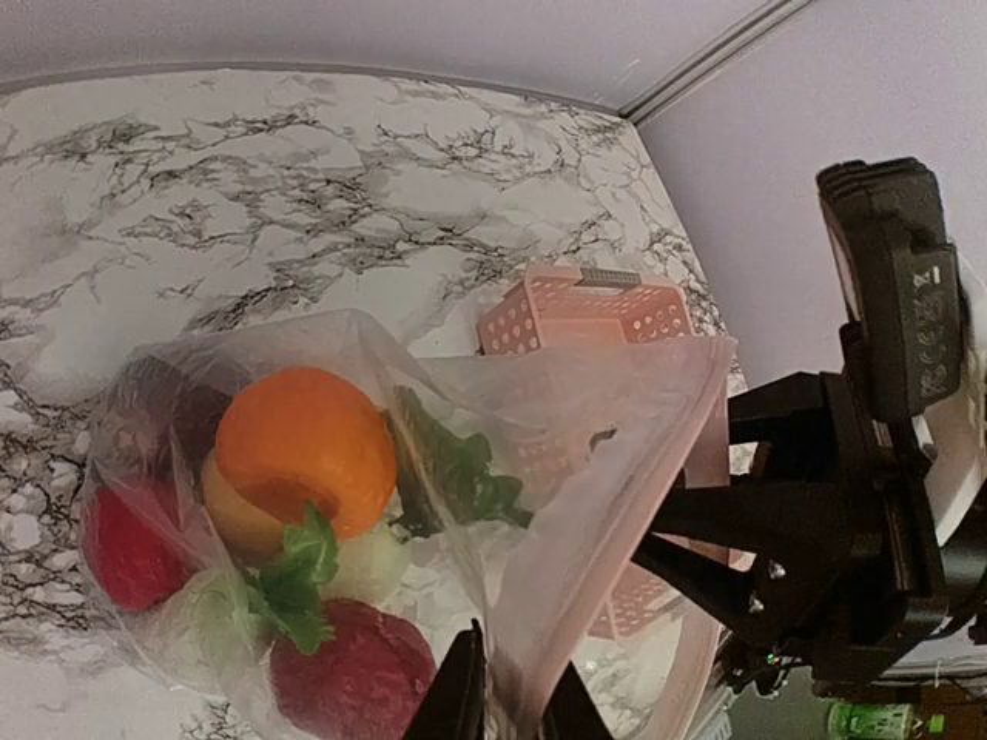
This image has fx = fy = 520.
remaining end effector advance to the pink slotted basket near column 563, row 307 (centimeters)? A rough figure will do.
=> 39 cm
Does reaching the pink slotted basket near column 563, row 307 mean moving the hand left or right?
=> right
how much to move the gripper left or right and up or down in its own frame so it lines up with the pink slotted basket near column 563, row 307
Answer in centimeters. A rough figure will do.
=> right 5 cm and down 5 cm
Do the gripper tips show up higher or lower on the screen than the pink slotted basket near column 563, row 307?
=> lower
